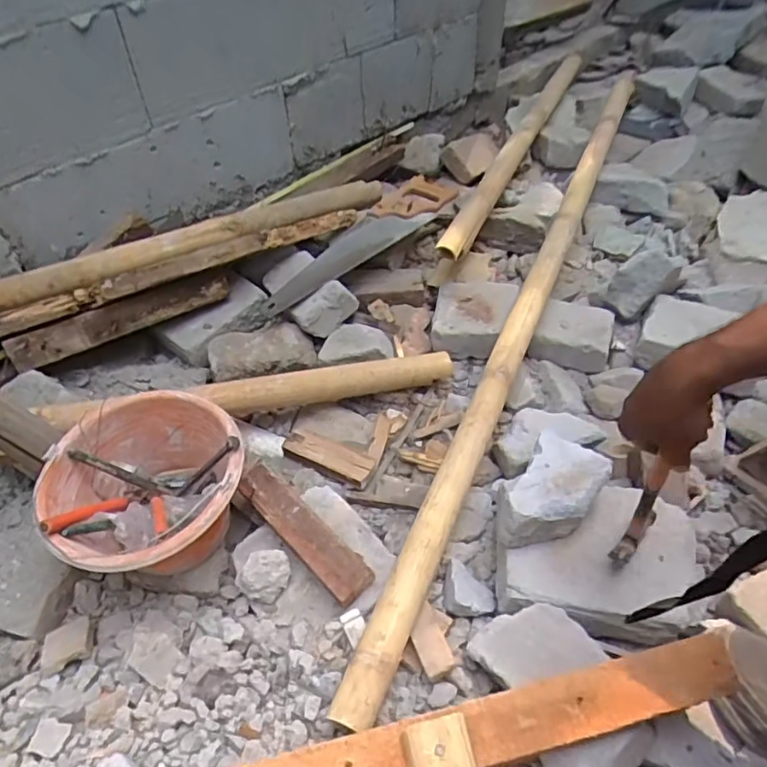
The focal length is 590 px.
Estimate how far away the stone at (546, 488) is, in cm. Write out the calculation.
Edge pixels: (576, 443), (506, 548)
Real size ≈ 16.4 cm
Size in pixels = √((576 − 506)² + (548 − 443)²) = 126 px
Distance from the camera = focal length × real size ÷ size in pixels = 590 × 16.4 ÷ 126 = 76.8 cm
